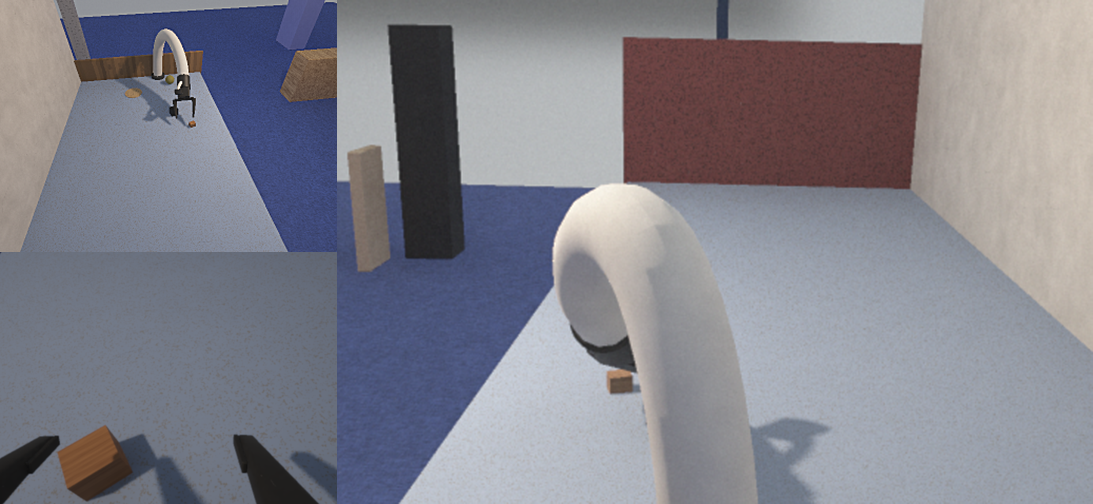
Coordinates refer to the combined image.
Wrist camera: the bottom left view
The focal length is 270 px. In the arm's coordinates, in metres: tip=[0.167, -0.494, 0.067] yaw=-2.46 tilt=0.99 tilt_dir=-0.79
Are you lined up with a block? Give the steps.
Block: at (93, 464)
Where the gripper would land if lowered straight down: (168, 475)
Gap right in the image: about -0.033 m
Gap up in the image: about 0.000 m
Image right, in the arm's axes = (cos(yaw), sin(yaw)) = (cos(-2.46), sin(-2.46)) = (-0.777, -0.630)
Image up, in the arm's axes = (-sin(yaw), cos(yaw)) = (0.630, -0.777)
Move = gap right * image right + gap up * image up = -0.033 * (-0.777, -0.630) + 0.000 * (0.630, -0.777) = (0.026, 0.021) m
New position = tip + move = (0.167, -0.494) + (0.026, 0.021) = (0.193, -0.473) m
Length of the move = sqrt(0.026^2 + 0.021^2) = 0.033 m
Lined up (within 0.02 m)? 0.033 >= 0.02, so no
